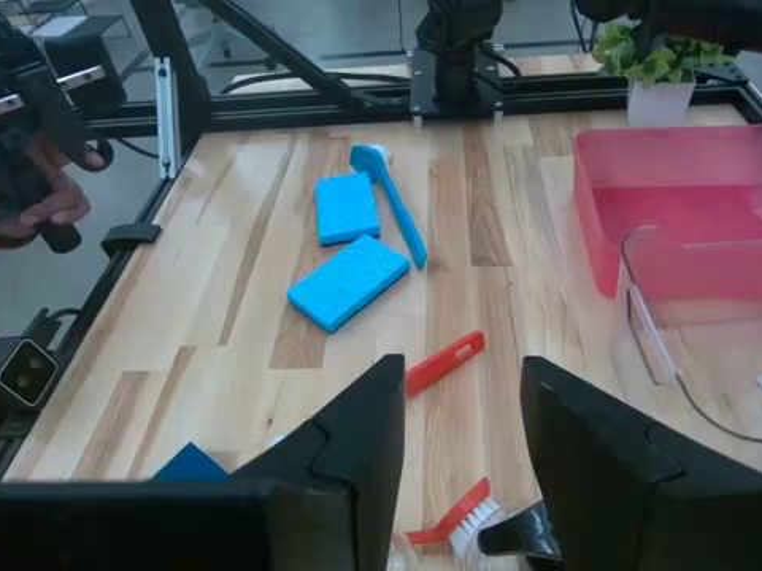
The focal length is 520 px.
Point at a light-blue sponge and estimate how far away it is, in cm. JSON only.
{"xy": [367, 267], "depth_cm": 46.8}
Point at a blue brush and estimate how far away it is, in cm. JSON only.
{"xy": [370, 156], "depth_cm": 56.2}
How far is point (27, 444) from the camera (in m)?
0.386
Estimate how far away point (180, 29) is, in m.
0.600
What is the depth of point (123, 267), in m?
0.514
